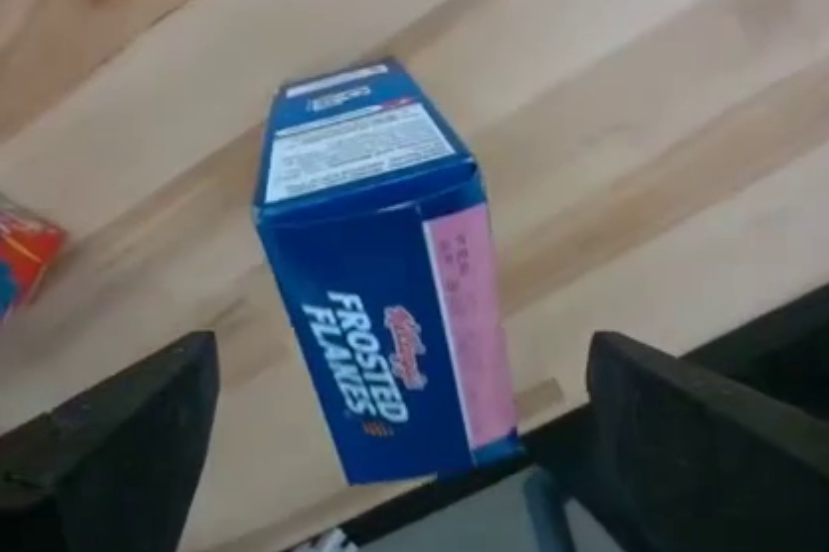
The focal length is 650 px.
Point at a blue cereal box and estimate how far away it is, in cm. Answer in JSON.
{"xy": [370, 201], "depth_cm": 11.5}
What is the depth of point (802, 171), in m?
0.247
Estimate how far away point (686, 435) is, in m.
0.081
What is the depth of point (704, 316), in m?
0.275
